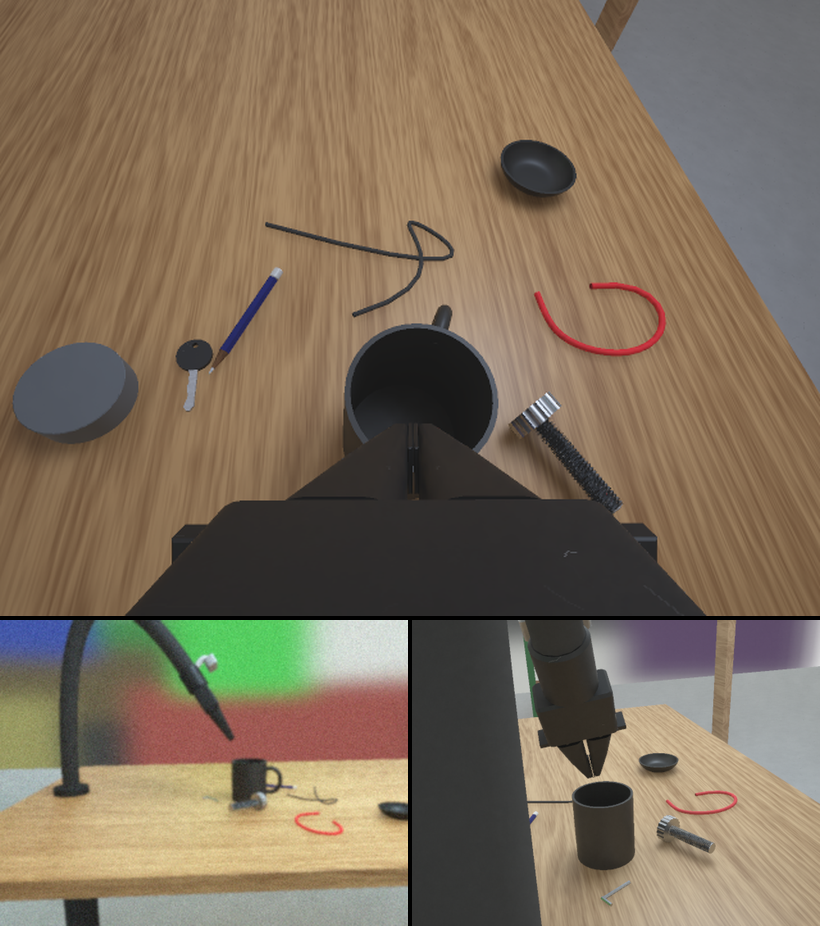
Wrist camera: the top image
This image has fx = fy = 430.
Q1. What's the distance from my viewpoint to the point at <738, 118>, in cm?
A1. 187.4

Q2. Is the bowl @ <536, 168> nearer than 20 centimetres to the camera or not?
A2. no

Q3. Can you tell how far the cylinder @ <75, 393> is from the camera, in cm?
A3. 26.5

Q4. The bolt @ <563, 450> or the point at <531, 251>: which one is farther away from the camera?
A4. point at <531, 251>

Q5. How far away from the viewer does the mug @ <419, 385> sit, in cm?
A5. 31.4

